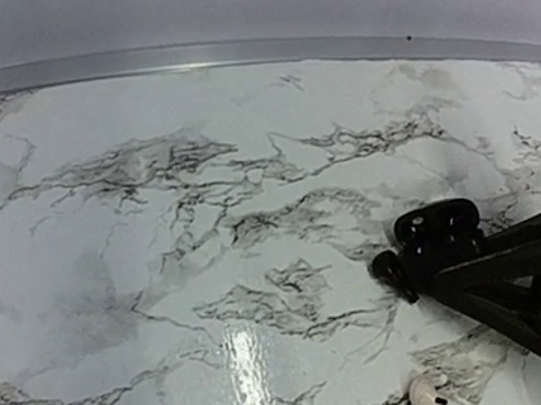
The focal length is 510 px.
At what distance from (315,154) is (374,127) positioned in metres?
0.047

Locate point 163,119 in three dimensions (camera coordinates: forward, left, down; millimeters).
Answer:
(303, 65, -50)

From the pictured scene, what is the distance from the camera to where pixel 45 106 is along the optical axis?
0.298 meters

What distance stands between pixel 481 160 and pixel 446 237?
3.69 inches

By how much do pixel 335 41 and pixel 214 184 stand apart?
0.521 ft

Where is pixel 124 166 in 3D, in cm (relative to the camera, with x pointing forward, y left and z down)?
(28.5, 8.4, -2.1)

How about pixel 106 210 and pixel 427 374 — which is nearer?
pixel 427 374

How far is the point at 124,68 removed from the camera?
0.326m

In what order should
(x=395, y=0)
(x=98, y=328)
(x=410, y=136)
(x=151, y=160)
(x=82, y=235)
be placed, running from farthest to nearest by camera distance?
(x=395, y=0) → (x=410, y=136) → (x=151, y=160) → (x=82, y=235) → (x=98, y=328)

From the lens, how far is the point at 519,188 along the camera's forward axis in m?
0.316

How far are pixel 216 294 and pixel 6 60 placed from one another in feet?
0.747

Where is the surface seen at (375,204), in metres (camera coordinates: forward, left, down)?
(0.295, -0.062, 0.001)

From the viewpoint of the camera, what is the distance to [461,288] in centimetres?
24.2

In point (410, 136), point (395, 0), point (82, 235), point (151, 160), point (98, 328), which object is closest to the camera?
point (98, 328)

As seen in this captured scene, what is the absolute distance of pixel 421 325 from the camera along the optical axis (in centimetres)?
26.2

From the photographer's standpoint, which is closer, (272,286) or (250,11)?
(272,286)

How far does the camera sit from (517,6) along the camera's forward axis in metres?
0.372

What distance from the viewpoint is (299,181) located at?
0.295m

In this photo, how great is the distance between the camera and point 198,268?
0.262 m

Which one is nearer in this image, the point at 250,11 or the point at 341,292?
the point at 341,292

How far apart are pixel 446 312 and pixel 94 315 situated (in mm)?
189

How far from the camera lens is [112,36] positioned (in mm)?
332

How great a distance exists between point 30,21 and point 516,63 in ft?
1.220
